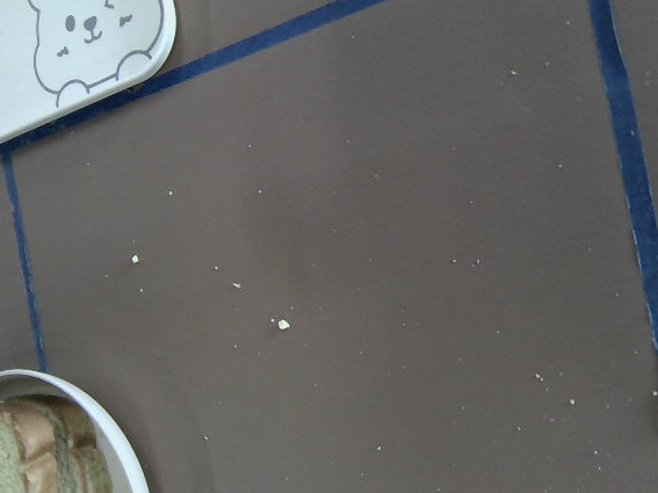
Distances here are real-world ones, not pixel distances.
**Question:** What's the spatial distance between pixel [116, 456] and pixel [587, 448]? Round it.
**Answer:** About 30 cm

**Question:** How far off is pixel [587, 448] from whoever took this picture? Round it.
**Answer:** About 24 cm

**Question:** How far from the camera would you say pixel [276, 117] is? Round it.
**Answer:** About 31 cm

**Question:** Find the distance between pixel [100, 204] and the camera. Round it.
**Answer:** About 37 cm

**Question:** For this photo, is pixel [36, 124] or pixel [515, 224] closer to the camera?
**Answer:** Pixel [515, 224]

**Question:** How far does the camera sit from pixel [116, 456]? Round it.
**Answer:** About 37 cm

